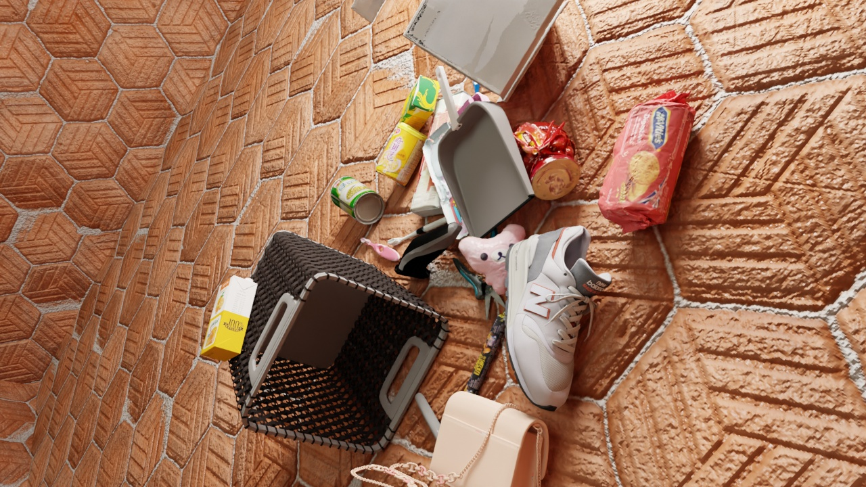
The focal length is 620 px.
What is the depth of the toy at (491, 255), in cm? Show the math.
Edge pixels: (505, 227), (505, 294)
True size across the view: about 9.5 cm
Size in the image = 294 - 227 = 67 px
Distance from the camera = focal length * true size / size in the image = 620 * 9.5 / 67 = 87.9 cm
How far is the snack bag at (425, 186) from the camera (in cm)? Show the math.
Edge pixels: (456, 85), (423, 217)
True size across the view: about 24.0 cm
Size in the image = sqrt((456 - 423)^2 + (217 - 85)^2) = 136 px
Distance from the camera = focal length * true size / size in the image = 620 * 24.0 / 136 = 109.4 cm
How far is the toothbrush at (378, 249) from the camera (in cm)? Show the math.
Edge pixels: (360, 238), (399, 259)
True size across the view: about 8.3 cm
Size in the image = sqrt((399 - 360)^2 + (259 - 238)^2) = 44 px
Distance from the camera = focal length * true size / size in the image = 620 * 8.3 / 44 = 117.0 cm
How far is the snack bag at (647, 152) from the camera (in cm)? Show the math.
Edge pixels: (666, 92), (626, 232)
True size across the view: about 17.4 cm
Size in the image = sqrt((666 - 626)^2 + (232 - 92)^2) = 146 px
Distance from the camera = focal length * true size / size in the image = 620 * 17.4 / 146 = 73.9 cm
